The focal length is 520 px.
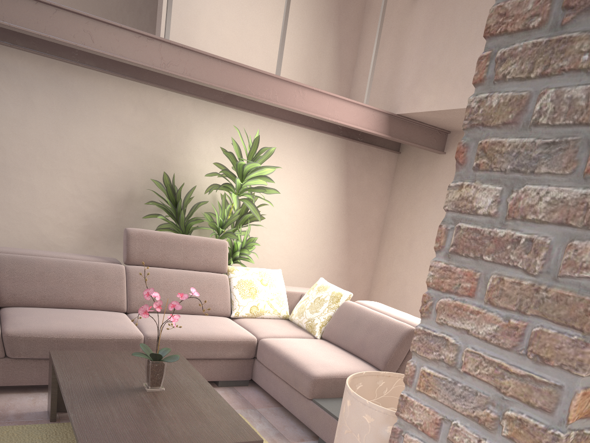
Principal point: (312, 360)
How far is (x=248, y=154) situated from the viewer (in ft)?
13.9

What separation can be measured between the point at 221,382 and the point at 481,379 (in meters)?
2.85

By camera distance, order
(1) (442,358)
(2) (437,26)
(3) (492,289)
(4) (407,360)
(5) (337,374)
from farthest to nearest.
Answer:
(2) (437,26)
(4) (407,360)
(5) (337,374)
(1) (442,358)
(3) (492,289)

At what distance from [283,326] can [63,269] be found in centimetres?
159

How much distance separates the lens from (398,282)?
5.70m

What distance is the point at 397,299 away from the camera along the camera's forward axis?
5.71m

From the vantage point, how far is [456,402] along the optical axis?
1047 millimetres

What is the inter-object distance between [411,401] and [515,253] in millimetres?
390

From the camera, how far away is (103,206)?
4.41 meters

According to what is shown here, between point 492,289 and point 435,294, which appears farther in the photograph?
point 435,294

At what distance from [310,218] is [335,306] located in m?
1.81

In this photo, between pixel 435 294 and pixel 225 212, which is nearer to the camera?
pixel 435 294

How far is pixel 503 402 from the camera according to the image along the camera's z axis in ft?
3.15

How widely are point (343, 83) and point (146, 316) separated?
402 centimetres

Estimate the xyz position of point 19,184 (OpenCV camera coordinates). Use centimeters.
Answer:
(-228, -137, 406)

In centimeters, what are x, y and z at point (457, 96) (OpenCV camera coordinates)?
(114, -207, 409)

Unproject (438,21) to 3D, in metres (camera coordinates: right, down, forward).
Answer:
(1.03, -2.77, 4.26)

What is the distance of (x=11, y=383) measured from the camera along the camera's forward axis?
9.75 ft

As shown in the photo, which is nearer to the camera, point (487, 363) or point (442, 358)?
point (487, 363)

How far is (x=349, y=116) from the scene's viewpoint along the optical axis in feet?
14.8

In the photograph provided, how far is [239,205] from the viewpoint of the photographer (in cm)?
482

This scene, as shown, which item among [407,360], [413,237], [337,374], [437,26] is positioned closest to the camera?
[337,374]

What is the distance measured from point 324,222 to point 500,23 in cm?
464
